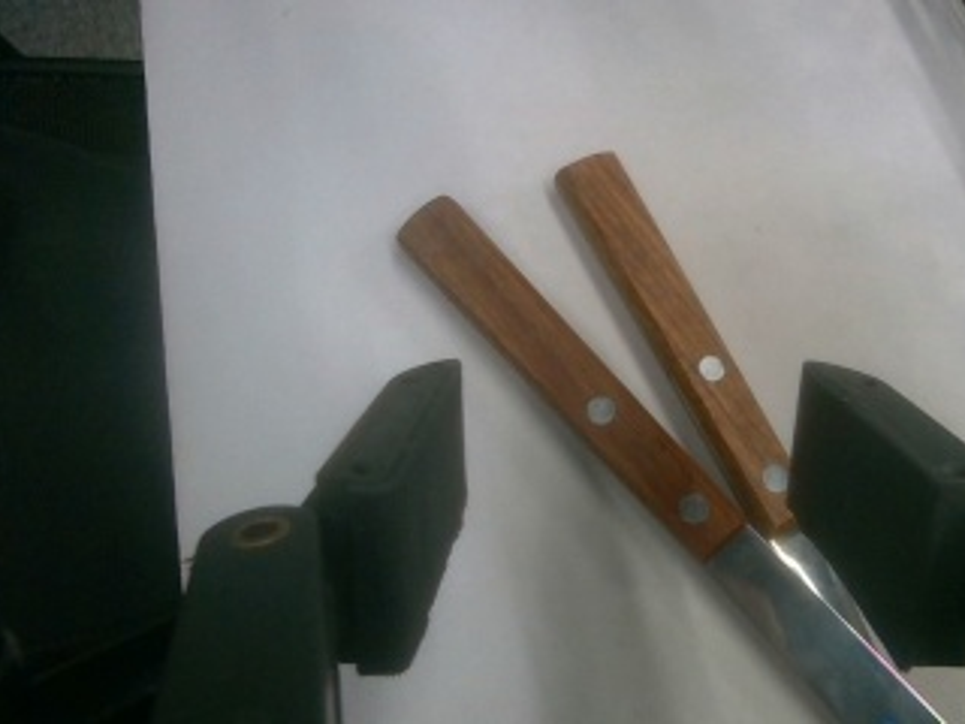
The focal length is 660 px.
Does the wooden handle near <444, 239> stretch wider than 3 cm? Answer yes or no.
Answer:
No
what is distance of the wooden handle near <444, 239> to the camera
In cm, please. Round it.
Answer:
Somewhere near 15 cm.
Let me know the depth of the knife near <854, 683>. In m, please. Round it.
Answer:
Somewhere near 0.13 m.
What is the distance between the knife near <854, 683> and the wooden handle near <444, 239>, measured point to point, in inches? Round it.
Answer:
I get 5 in.
